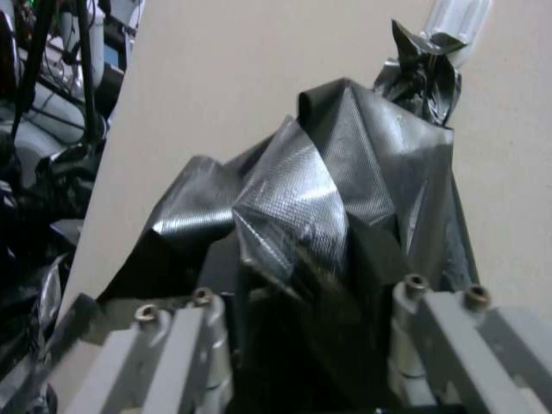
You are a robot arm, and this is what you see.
Tell me if the surface at (x=522, y=187) is nearer to the camera than 11 cm. (Y/N)
N.
From the camera's viewpoint, is the surface at (x=505, y=204) closer in than the surface at (x=55, y=205)? (Y/N)
Y.
Camera-to-surface at (x=112, y=232) range? (in centimeters) Just the number.
54
Along the viewing direction, how far away is the surface at (x=474, y=53)? (in centimeters) Just the number.
23
Depth reading at the surface at (x=521, y=272)? (in centimeters) Just the number.
20
Work out how far the surface at (x=468, y=161) is from the camera's viewpoint. (in centimeters) Just the number.
23
